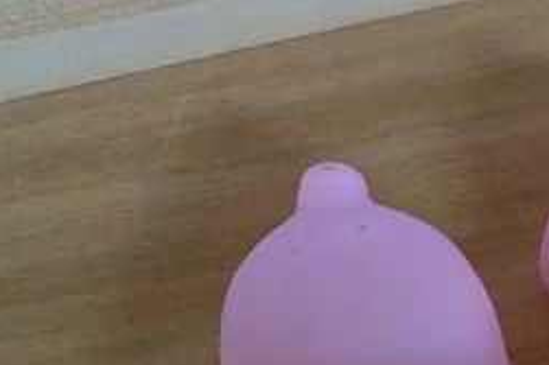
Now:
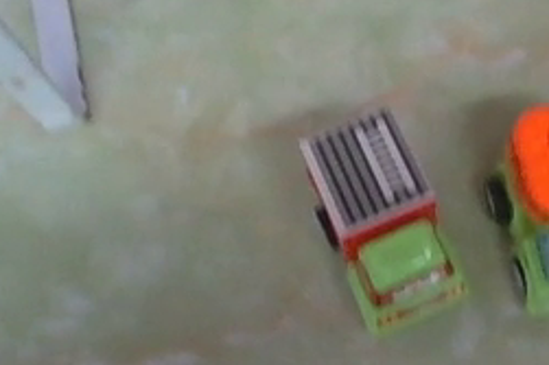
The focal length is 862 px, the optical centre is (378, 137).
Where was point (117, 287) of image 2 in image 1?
out of view
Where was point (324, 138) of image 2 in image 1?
out of view
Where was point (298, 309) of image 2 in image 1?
out of view
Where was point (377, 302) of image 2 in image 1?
out of view
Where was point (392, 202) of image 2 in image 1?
out of view
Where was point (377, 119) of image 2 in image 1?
out of view
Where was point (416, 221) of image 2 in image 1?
out of view
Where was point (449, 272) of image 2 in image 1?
out of view
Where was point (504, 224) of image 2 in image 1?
out of view
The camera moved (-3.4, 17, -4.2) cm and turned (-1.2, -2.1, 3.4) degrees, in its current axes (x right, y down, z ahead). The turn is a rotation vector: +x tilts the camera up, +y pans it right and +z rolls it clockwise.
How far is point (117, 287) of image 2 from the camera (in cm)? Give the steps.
Same point in image 1: out of view, so can't triangulate
Depth by eye ≈ 24.6 cm
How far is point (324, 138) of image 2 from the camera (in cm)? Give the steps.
Same point in image 1: out of view, so can't triangulate
Depth by eye ≈ 22.1 cm
